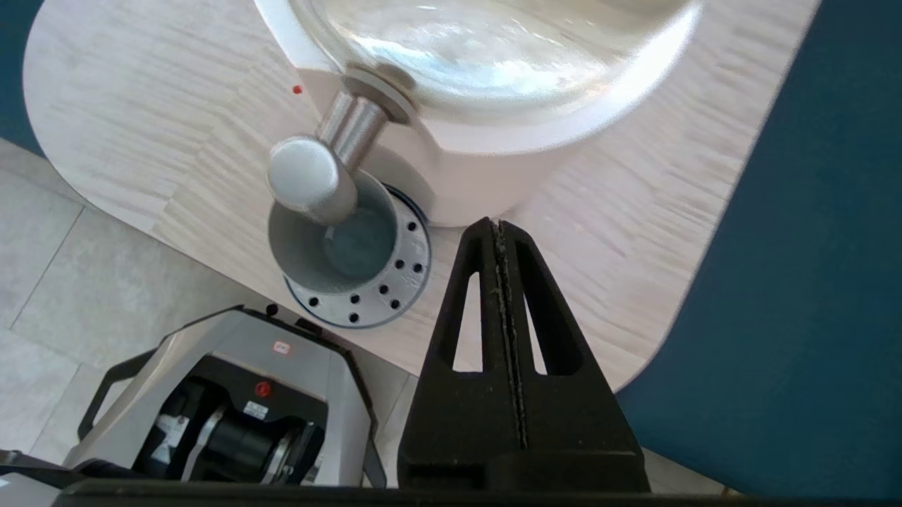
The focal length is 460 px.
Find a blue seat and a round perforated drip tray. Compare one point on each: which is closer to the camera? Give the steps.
Blue seat: pixel (762, 400), depth ≈ 72.4 cm
Round perforated drip tray: pixel (374, 258), depth ≈ 25.4 cm
Depths: 25.4 < 72.4
Closer to the camera: round perforated drip tray
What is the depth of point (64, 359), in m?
1.143
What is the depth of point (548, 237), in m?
0.410
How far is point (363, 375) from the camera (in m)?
1.068
